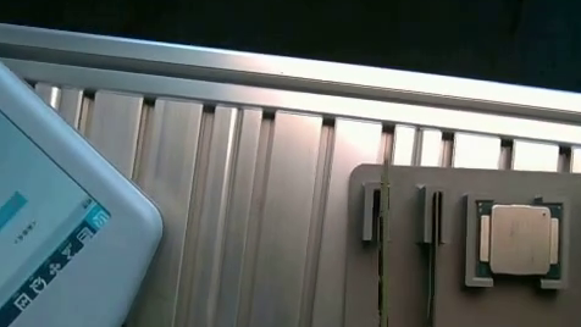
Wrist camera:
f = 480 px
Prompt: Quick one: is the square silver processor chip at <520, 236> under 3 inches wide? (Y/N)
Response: Y

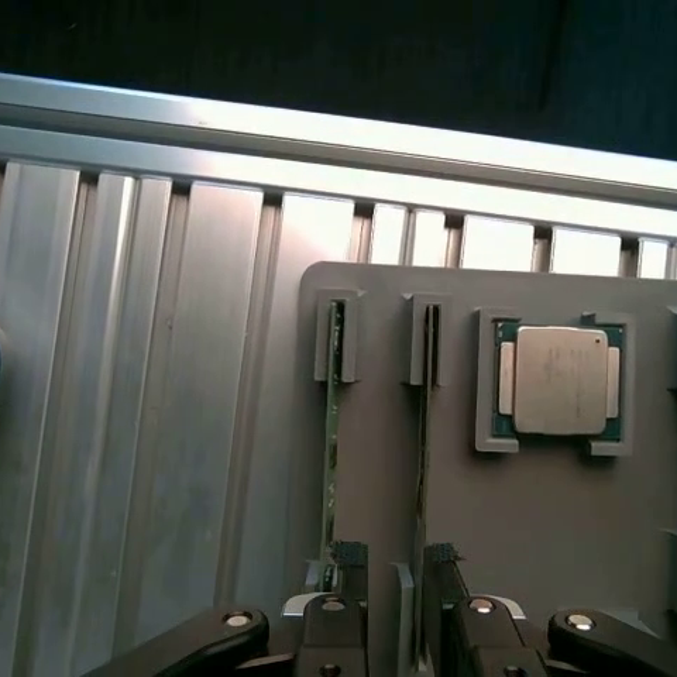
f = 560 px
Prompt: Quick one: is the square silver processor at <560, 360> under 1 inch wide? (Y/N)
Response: N

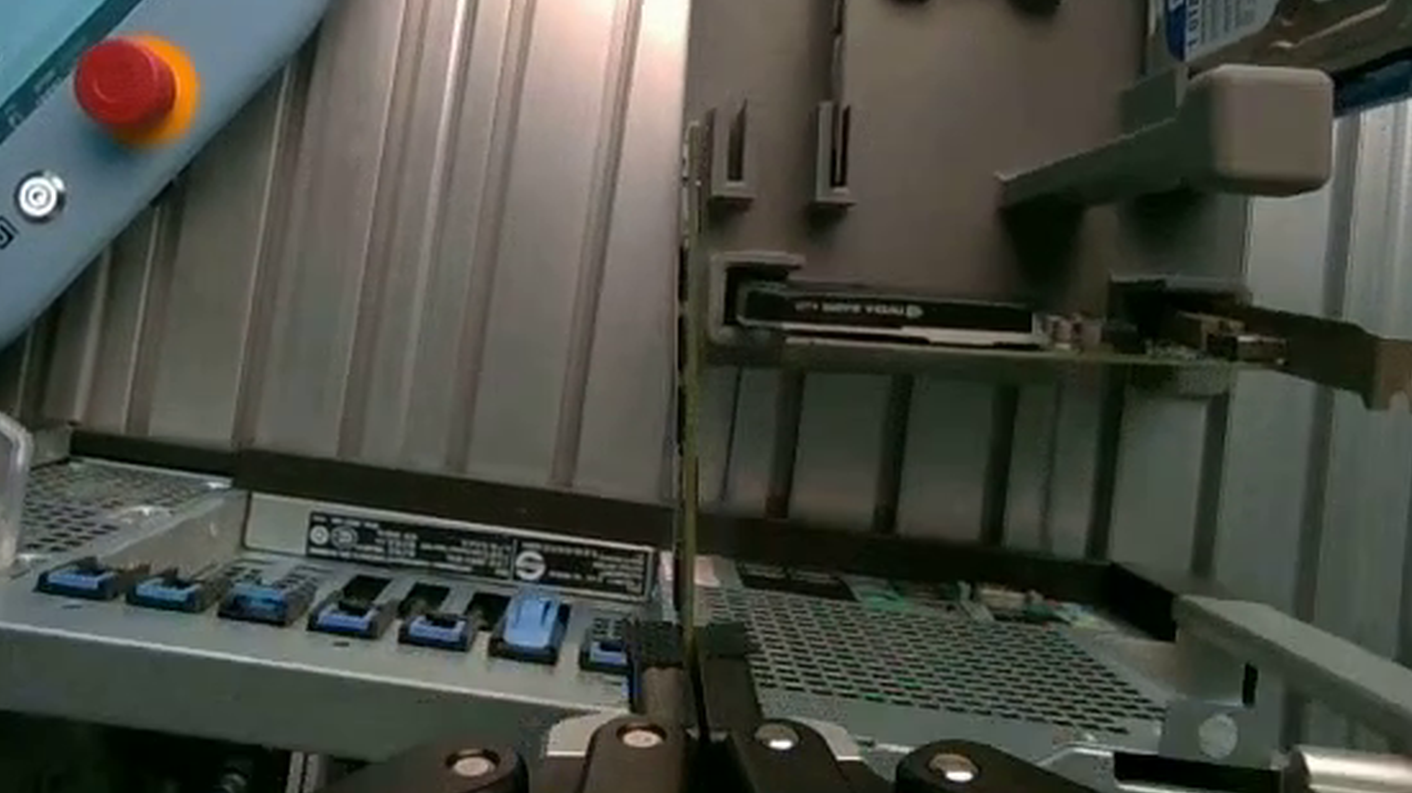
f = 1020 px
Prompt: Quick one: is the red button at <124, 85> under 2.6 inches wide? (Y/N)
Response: Y

